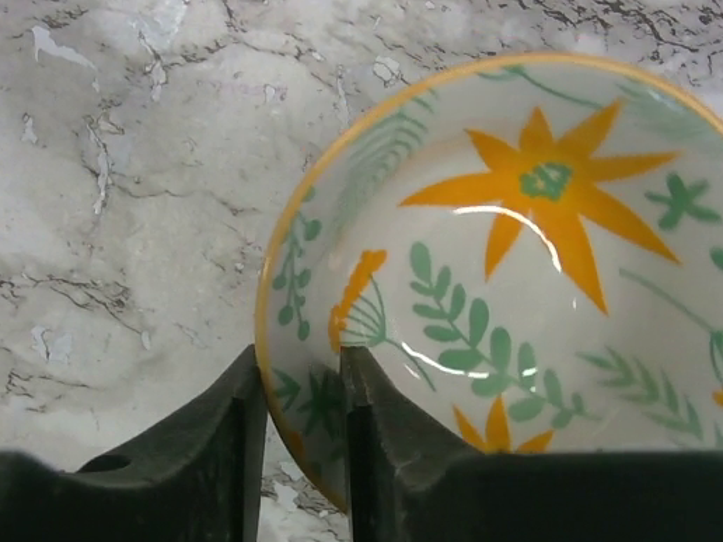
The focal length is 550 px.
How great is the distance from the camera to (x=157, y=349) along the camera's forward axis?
17.8 cm

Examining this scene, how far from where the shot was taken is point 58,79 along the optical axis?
0.524ft

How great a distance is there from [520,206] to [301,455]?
90 millimetres

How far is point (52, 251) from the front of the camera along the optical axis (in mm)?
170

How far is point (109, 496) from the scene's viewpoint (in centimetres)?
4.2

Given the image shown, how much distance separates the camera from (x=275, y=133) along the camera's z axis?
0.546 ft

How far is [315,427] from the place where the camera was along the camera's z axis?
0.452ft

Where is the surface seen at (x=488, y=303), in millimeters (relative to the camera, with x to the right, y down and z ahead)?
(37, 9, 162)

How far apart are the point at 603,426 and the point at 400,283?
70mm

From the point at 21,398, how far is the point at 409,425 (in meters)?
0.153

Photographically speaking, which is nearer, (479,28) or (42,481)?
(42,481)

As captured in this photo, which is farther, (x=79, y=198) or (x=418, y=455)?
(x=79, y=198)

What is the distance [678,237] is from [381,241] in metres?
0.078

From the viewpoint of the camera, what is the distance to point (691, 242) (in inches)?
5.80

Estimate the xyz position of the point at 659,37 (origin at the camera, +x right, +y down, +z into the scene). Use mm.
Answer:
(87, -68, 167)

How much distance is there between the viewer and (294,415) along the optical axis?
134 millimetres

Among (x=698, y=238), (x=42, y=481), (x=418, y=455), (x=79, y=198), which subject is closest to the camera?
(x=42, y=481)

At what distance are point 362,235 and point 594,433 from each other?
8.6cm

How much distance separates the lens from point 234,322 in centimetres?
17.7

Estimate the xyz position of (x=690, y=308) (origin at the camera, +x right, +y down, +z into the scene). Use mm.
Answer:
(87, 10, 149)

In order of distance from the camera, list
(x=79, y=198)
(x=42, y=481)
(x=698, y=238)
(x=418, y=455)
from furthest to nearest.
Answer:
(x=79, y=198), (x=698, y=238), (x=418, y=455), (x=42, y=481)

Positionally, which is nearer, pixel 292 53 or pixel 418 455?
pixel 418 455

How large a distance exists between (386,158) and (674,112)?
0.223 ft
